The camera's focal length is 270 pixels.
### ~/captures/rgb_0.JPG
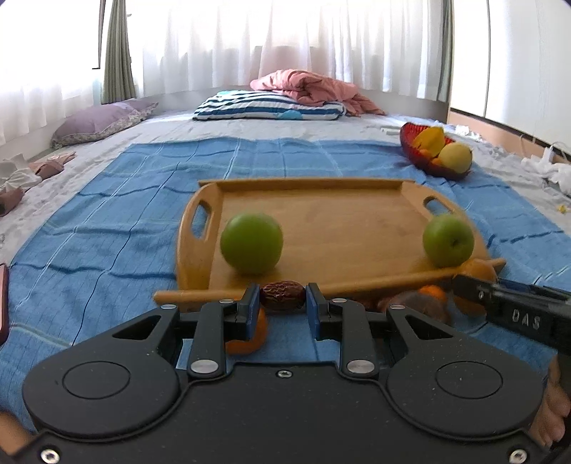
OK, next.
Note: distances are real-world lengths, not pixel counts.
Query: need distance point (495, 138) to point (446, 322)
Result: 1.525m
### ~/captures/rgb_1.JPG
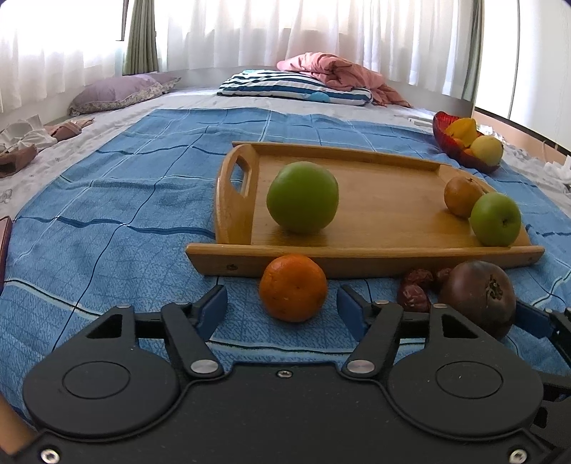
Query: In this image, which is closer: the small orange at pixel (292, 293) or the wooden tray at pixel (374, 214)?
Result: The small orange
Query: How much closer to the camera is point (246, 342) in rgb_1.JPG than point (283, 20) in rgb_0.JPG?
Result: 1.200m
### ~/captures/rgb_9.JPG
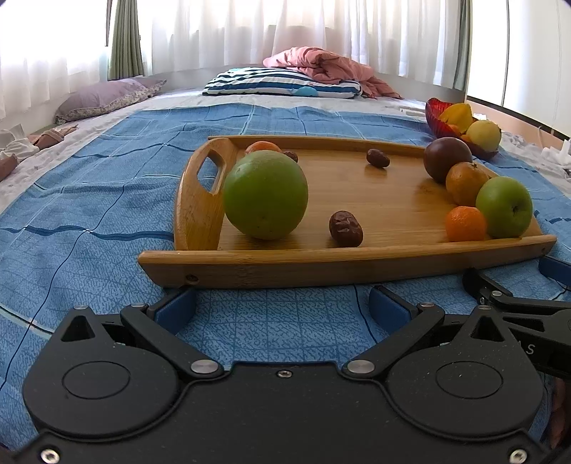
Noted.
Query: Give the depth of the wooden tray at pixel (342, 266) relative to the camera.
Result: 0.149m
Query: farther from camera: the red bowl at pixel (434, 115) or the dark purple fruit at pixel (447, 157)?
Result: The red bowl
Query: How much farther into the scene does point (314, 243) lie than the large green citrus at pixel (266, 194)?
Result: 0.028m
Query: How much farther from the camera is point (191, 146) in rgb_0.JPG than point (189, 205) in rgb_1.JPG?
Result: 0.364m
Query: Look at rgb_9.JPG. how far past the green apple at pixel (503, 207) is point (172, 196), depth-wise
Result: 0.070m
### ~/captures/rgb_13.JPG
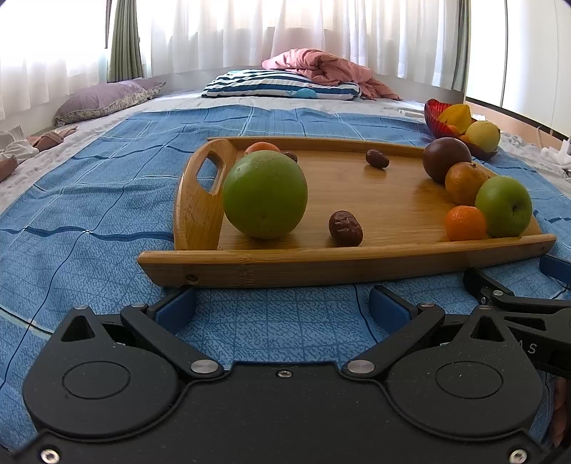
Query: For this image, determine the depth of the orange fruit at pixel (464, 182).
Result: 0.227m
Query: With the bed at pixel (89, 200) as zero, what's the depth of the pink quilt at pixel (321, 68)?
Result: 0.796m
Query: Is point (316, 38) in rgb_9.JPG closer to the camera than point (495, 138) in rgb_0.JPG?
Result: No
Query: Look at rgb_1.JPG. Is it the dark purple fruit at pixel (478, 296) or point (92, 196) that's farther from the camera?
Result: Point (92, 196)
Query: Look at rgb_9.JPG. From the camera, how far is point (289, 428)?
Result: 0.041m
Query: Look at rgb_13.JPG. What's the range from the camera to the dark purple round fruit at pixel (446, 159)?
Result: 0.261m
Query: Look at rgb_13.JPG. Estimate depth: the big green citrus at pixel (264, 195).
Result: 0.162m
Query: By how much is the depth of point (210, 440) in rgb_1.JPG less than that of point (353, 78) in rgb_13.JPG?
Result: 1.057m
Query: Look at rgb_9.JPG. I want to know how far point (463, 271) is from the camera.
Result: 0.165m
